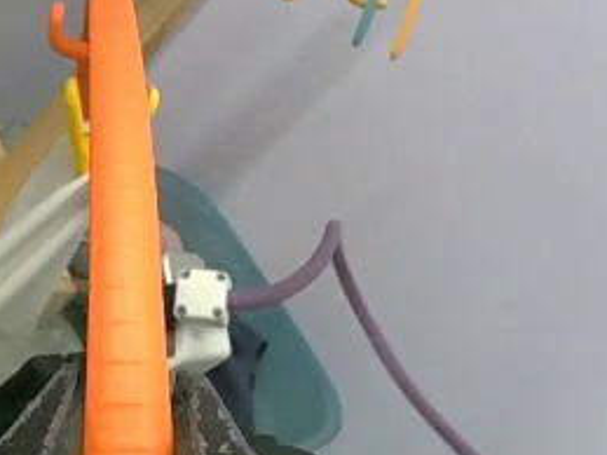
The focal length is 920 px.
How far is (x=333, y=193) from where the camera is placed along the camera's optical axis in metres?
0.977

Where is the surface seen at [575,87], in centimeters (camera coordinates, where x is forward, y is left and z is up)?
(86.1, -23.8, 12.2)

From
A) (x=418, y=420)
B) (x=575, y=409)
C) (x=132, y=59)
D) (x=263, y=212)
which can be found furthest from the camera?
(x=263, y=212)

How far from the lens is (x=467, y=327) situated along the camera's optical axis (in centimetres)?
89.7

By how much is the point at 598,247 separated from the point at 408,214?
0.181m

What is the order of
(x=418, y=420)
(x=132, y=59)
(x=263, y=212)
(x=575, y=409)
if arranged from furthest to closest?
(x=263, y=212) → (x=418, y=420) → (x=575, y=409) → (x=132, y=59)

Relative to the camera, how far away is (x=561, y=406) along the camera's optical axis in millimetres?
849

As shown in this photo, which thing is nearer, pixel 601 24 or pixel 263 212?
pixel 601 24

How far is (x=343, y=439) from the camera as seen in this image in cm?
95.2

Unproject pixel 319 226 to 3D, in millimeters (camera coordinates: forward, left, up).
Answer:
(983, -15, 0)

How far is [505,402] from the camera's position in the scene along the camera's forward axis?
2.867 ft

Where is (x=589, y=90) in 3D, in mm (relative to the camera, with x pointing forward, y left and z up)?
(856, -248, 119)

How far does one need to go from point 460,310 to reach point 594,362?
12.8 cm

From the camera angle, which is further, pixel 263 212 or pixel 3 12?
pixel 263 212

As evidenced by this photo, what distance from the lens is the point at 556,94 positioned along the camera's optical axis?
869 millimetres

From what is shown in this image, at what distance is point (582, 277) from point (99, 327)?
77.2 cm

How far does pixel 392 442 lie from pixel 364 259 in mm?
186

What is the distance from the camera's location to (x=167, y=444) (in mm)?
115

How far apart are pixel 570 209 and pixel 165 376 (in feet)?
2.548

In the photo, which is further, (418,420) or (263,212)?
(263,212)

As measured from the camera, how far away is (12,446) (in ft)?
0.338

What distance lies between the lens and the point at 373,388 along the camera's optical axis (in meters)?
0.939

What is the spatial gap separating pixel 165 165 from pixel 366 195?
0.269 m
